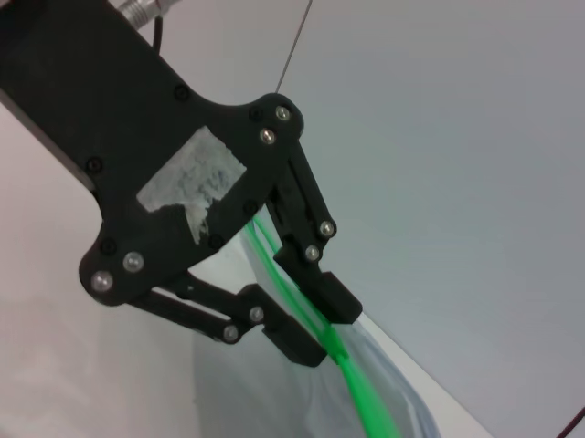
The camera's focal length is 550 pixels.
<question>Depth reading at pixel (24, 344)? [centimetres] Number only.</question>
<answer>37.7</answer>
<question>How do pixel (102, 30) and pixel (471, 220) compare, which is closer to the camera?</question>
<answer>pixel (102, 30)</answer>
<question>How far do you reckon pixel (408, 195) is from pixel (271, 405)? [centimetres] Number only.</question>
<answer>22.6</answer>
<question>Determine whether pixel (271, 405) or pixel (408, 195) is closer to the camera.</question>
<answer>pixel (271, 405)</answer>
<question>I want to know how far pixel (506, 48) is from pixel (471, 220). [centimetres] Number only.</question>
<answer>13.9</answer>
<question>How far from pixel (517, 331) is pixel (102, 30)? [centimetres] Number only.</question>
<answer>39.9</answer>
<question>Give the depth of pixel (517, 331) relative to the camera. [centimetres] Number only.</question>
<answer>44.8</answer>
